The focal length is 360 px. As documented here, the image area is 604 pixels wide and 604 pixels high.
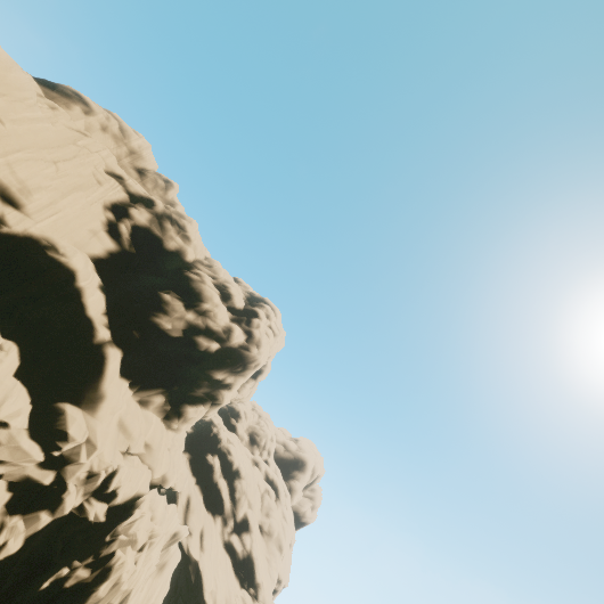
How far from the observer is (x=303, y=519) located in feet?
263

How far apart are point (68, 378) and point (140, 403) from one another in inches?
222

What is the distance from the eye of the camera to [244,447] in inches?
2285

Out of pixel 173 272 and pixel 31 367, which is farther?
pixel 173 272

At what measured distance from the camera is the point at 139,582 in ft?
70.8

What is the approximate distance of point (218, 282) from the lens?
35.6 metres

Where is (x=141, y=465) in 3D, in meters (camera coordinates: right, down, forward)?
(-10.24, 10.35, 24.14)

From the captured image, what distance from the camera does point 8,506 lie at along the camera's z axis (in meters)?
17.4

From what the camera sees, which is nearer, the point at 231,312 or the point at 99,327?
the point at 99,327

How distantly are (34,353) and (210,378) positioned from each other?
12499 millimetres

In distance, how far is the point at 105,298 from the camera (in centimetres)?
2477

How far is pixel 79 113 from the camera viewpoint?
3321 centimetres

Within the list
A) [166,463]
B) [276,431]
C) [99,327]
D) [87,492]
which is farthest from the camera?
[276,431]

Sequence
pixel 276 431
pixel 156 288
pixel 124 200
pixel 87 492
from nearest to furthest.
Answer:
pixel 87 492
pixel 156 288
pixel 124 200
pixel 276 431

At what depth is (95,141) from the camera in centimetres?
3201

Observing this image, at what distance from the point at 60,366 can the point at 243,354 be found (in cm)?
1348

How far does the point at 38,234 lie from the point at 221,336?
14290 millimetres

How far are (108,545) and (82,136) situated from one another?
30.1 m

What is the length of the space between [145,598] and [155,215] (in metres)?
30.6

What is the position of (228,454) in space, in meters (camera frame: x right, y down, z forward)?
(-9.93, 20.22, 50.20)

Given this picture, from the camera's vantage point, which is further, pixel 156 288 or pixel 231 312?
pixel 231 312

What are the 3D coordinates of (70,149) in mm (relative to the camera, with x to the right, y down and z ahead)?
(-17904, -11757, 28151)

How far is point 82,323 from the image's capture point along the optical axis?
23.6 m
